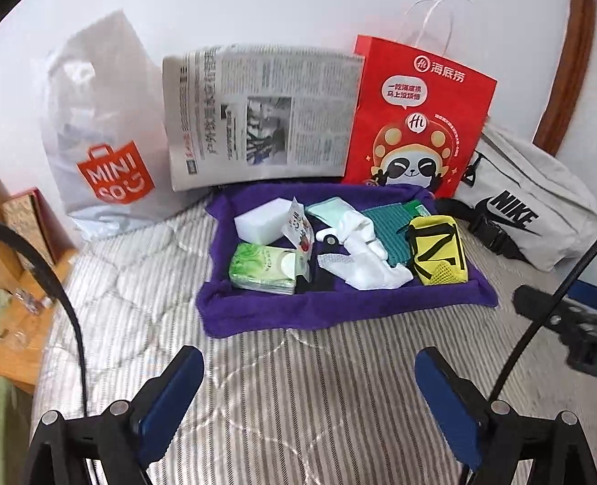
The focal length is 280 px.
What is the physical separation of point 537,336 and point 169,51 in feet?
2.318

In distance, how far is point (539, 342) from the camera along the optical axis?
28.0cm

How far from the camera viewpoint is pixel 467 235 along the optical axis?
0.440 meters

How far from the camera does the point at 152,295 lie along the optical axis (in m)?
0.305

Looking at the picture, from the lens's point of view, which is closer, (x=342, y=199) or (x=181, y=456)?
(x=181, y=456)

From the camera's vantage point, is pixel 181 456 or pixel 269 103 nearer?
pixel 181 456

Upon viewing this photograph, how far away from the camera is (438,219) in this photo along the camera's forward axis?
34.9 centimetres

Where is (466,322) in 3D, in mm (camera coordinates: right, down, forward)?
(218, 99, 302)

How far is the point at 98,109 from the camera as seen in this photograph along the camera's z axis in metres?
0.218

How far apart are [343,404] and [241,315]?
136mm

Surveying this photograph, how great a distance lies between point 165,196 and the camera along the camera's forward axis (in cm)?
37.1

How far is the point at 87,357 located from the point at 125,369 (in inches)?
2.37

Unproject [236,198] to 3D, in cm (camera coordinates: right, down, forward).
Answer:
(-9.2, -6.7, 40.4)

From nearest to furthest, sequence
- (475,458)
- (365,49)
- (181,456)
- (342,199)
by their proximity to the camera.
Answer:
(475,458) → (181,456) → (365,49) → (342,199)

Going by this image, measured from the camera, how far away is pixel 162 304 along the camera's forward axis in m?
0.297

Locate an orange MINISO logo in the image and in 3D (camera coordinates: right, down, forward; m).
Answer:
(116,174), at (-0.228, -0.091, 0.289)

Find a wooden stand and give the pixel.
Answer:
(19, 275)

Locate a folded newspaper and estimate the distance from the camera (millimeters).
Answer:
[260, 116], 364 millimeters

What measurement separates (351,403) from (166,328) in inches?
8.42

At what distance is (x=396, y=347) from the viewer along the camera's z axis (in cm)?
27.9

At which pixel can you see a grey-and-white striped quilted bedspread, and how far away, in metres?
[269,411], 0.222 metres
